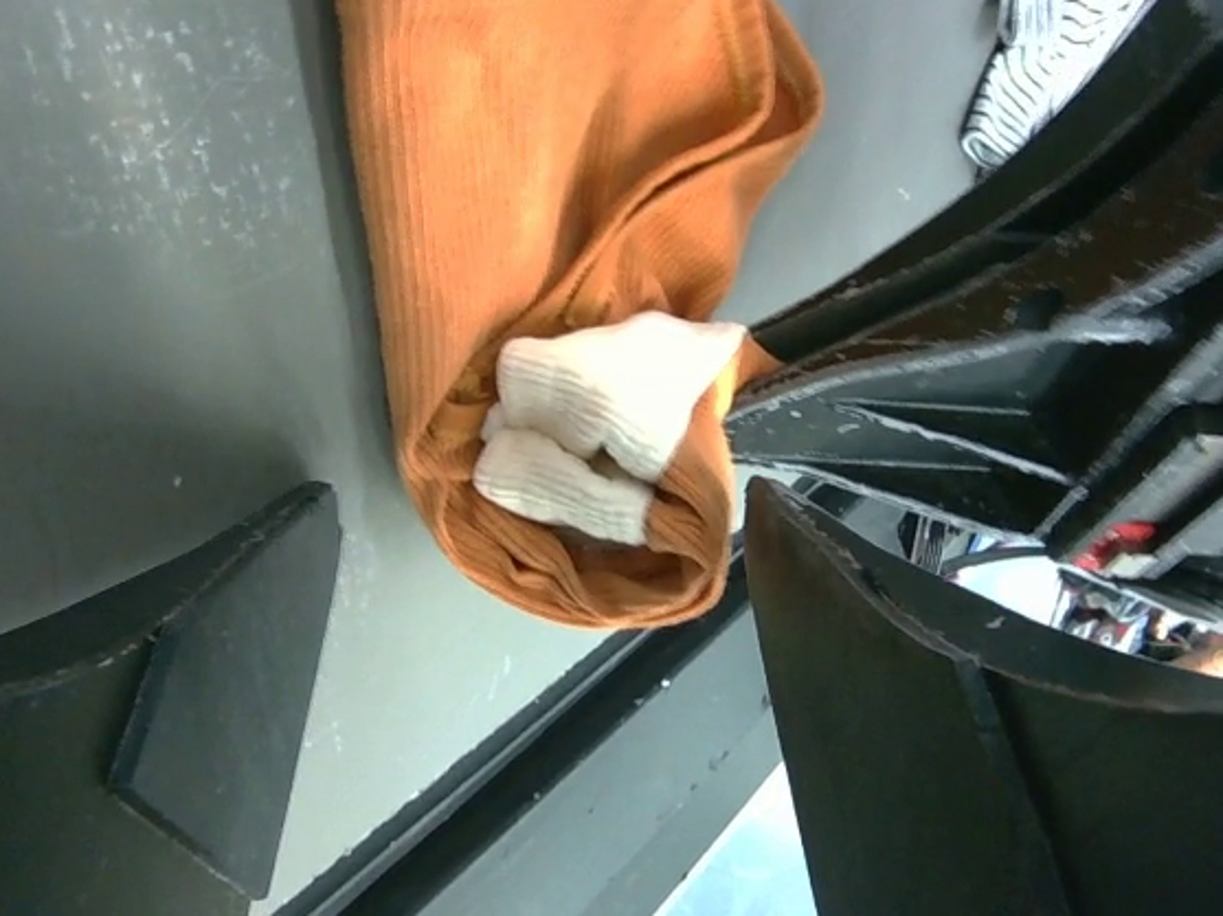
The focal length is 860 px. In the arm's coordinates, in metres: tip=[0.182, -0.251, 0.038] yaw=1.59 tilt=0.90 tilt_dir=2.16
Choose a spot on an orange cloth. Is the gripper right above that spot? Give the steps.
Orange cloth: pixel (580, 86)
Going straight down, the gripper lands at: (514, 489)
Offset right in the image ≈ 0.028 m
Offset up in the image ≈ 0.065 m
Image right, in the arm's axes = (cos(yaw), sin(yaw)) = (cos(1.59), sin(1.59)) = (-0.019, 1.000)
Image up, in the arm's axes = (-sin(yaw), cos(yaw)) = (-1.000, -0.019)
Move = offset right * image right + offset up * image up = 0.028 * (-0.019, 1.000) + 0.065 * (-1.000, -0.019) = (-0.066, 0.027) m
New position = tip + move = (0.182, -0.251) + (-0.066, 0.027) = (0.116, -0.224) m
Length of the move = sqrt((-0.066)^2 + 0.027^2) = 0.071 m
Lined up (within 0.02 m)? 0.071 >= 0.02, so no
